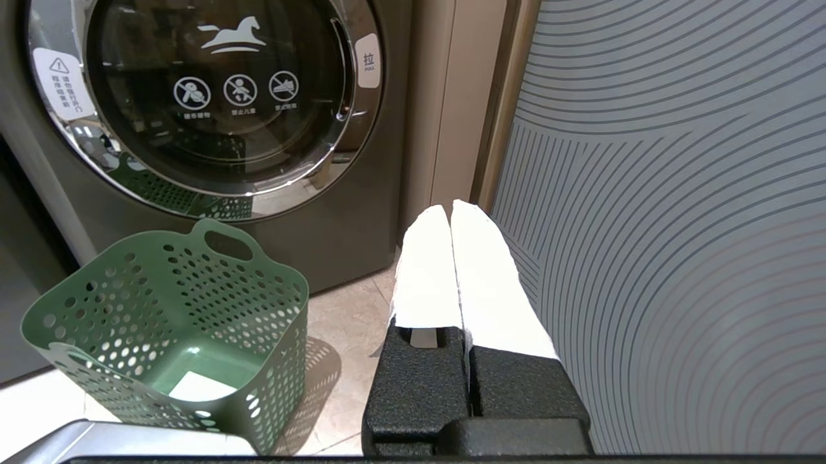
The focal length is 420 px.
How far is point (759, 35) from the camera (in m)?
0.329
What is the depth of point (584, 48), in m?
0.458
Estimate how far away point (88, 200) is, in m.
0.720
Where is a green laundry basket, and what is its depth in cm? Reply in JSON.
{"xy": [174, 322], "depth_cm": 90.2}
